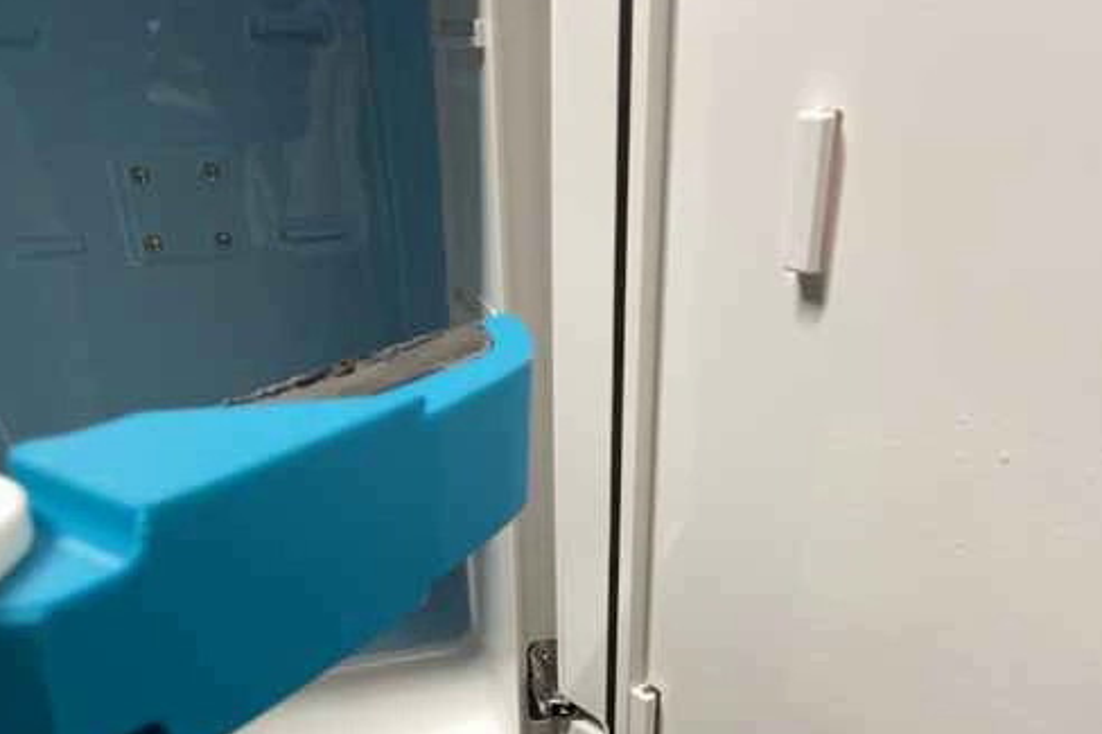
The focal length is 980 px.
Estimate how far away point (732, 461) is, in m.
0.26
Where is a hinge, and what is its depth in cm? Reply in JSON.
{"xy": [545, 701], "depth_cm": 35.8}
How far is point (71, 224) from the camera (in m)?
0.45
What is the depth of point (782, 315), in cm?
23.6
